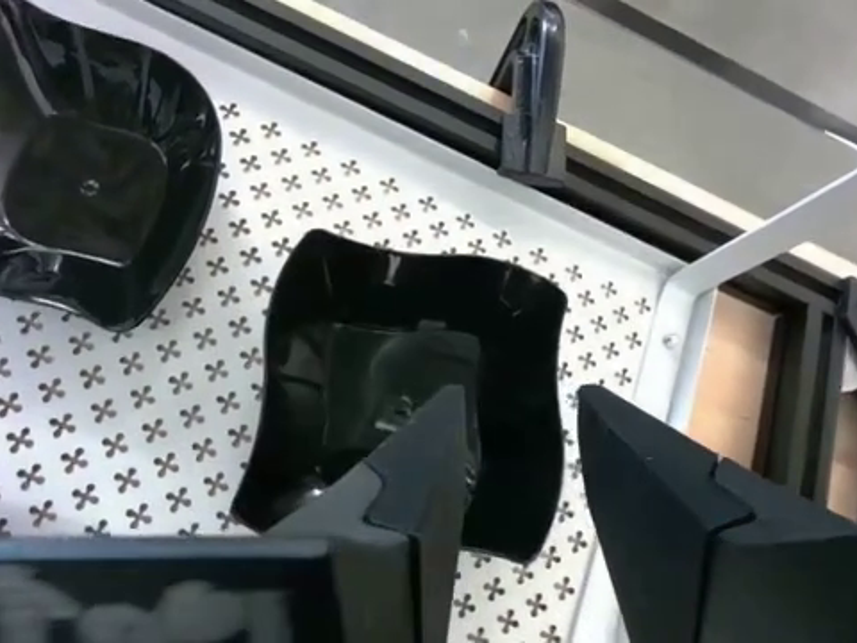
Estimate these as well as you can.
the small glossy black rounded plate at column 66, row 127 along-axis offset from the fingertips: 9.9 cm
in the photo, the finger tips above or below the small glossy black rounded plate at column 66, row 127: below
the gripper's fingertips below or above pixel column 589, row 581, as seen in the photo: above
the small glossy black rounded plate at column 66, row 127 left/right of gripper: left
